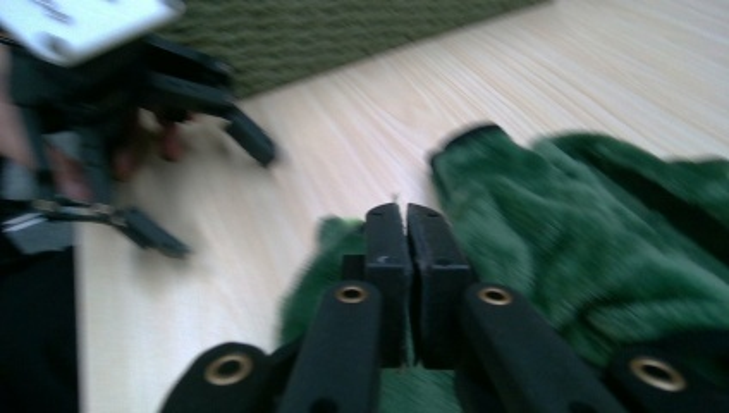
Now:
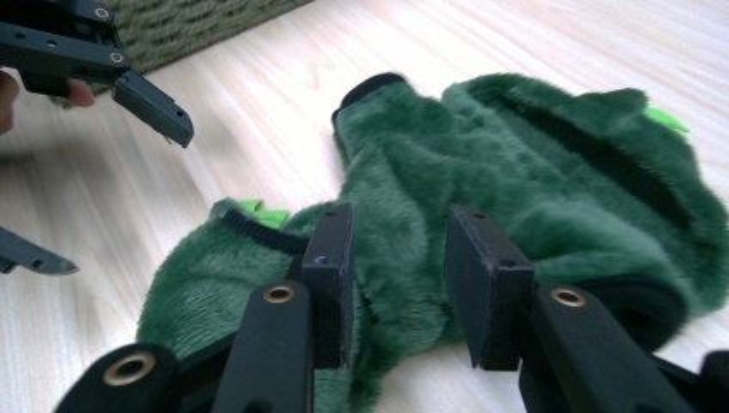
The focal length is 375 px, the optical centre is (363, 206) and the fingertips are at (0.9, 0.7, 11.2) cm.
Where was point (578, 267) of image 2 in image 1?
[694, 315]
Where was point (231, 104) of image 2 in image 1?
[333, 131]
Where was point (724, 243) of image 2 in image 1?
out of view
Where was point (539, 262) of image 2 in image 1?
[648, 304]
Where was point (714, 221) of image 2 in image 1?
out of view
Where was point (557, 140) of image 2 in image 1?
[639, 198]
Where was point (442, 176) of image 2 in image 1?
[550, 217]
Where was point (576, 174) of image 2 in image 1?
[662, 231]
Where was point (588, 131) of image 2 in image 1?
[678, 195]
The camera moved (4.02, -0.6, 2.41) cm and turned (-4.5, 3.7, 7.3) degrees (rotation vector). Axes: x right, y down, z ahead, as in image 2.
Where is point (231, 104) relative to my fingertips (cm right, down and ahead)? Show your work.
Match in image 1: (333, 131)
Lens distortion: small
With the camera's turn undone = (333, 131) rotated by (4.5, -3.7, -7.3) degrees = (296, 105)
Shift in x = 296 − 231 = 65 px
Pixels from centre = 296 − 363 = -67 px
Depth = (focal length × move right − pixels from centre × move ahead) ÷ shift = (375 × 4.02 − (-67) × 2.41) ÷ 65 = (1507.5 − (-161.47)) ÷ 65 = 1668.97 ÷ 65 = 25.7 cm
Right of the camera = (x − centre x) × depth ÷ focal length = (231 − 363) × 25.7 ÷ 375 = -9.0 cm
Down from the camera = (y − centre y) × depth ÷ focal length = (104 − 206) × 25.7 ÷ 375 = -7.0 cm
From the fingertips = (right, down, depth) − fingertips = (-9.0, -7.0, 25.7) − (0.9, 0.7, 11.2) = (-9.9, -7.7, 14.5) cm
Between the fingers? no
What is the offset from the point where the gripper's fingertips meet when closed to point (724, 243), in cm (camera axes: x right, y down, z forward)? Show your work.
Match in image 1: out of view, so can't triangulate
Depth by eye ≈ 15.0 cm
Right of the camera ≈ 14.6 cm
Down from the camera ≈ 1.5 cm
From the fingertips = (right, down, depth) − fingertips = (14.6, 1.5, 15.0) − (0.9, 0.7, 11.2) = (13.7, 0.8, 3.8) cm
Between the fingers? no
